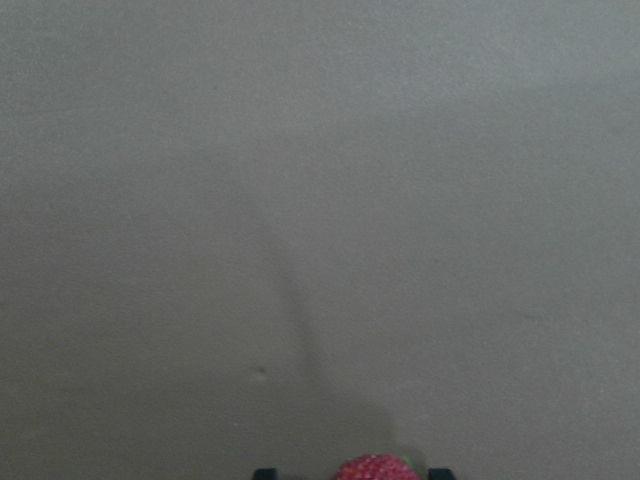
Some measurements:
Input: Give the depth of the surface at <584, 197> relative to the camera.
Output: Maybe 0.161 m.
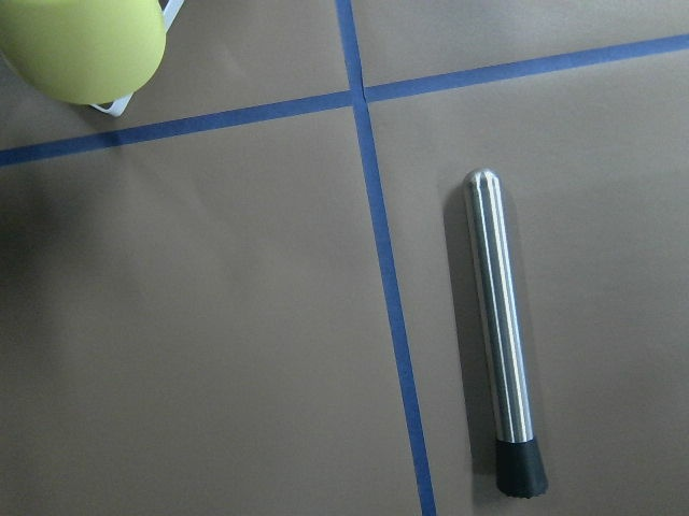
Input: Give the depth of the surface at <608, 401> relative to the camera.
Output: Maybe 0.337 m.
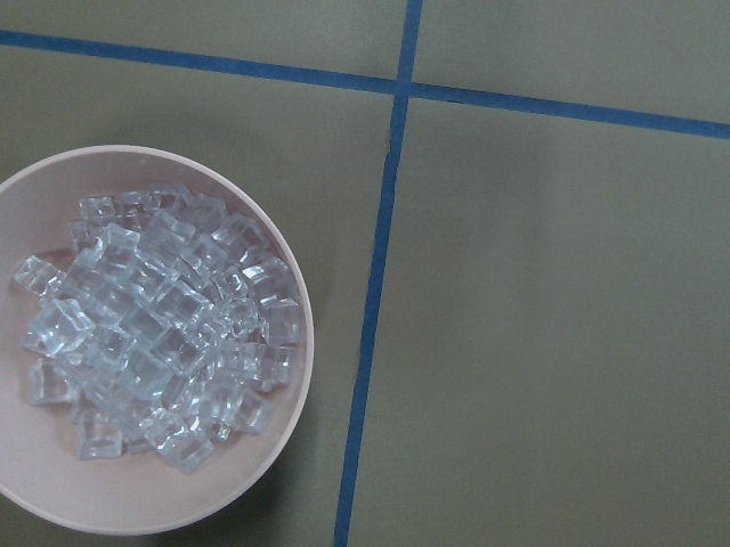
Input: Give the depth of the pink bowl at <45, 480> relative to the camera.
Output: Maybe 0.295 m.
